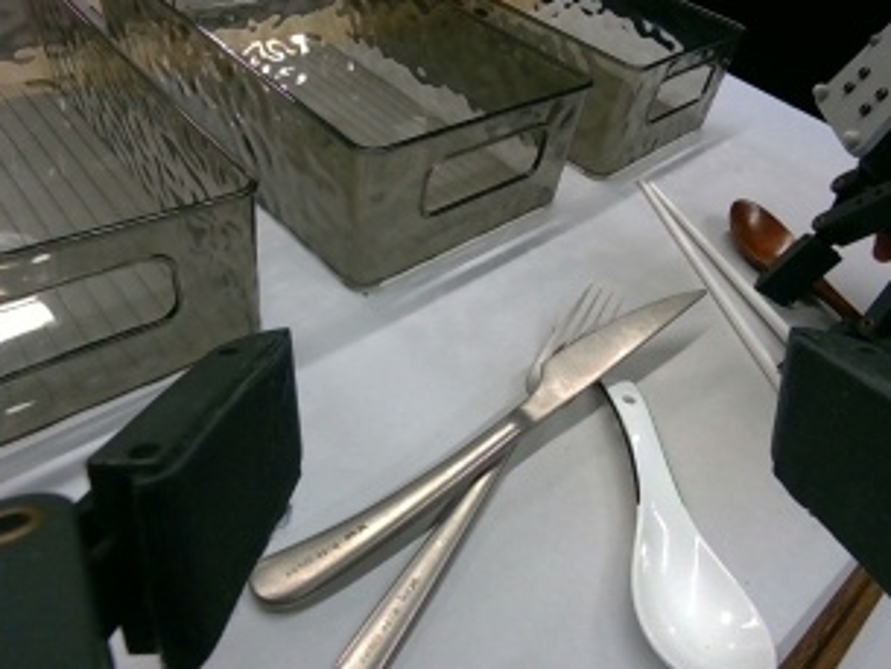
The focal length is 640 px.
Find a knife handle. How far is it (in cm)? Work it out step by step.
Pixel: (299, 568)
Edges: (259, 595), (510, 446)
Span in the image = sqrt((510 - 259)^2 + (595 - 446)^2) = 292 px
Real span: about 10.0 cm
Distance = focal length * real span / span in the image = 640 * 10.0 / 292 = 21.9 cm
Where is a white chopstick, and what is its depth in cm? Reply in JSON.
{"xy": [761, 354], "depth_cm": 31.9}
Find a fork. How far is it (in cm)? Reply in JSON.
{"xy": [387, 635], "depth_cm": 19.3}
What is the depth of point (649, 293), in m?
0.339
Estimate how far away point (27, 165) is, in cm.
31.9
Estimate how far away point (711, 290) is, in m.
0.351
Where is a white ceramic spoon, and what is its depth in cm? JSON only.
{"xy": [705, 629], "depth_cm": 19.9}
